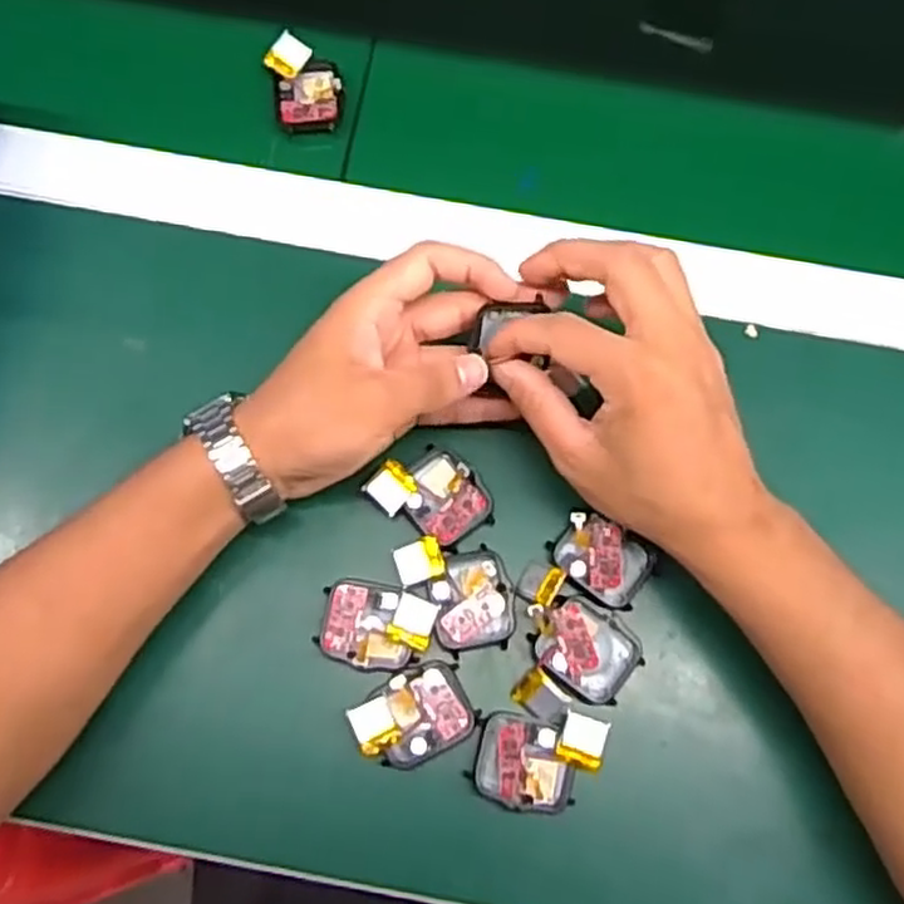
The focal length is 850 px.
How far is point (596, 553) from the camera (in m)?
0.395
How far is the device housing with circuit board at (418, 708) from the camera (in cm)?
37.6
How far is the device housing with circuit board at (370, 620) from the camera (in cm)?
39.7
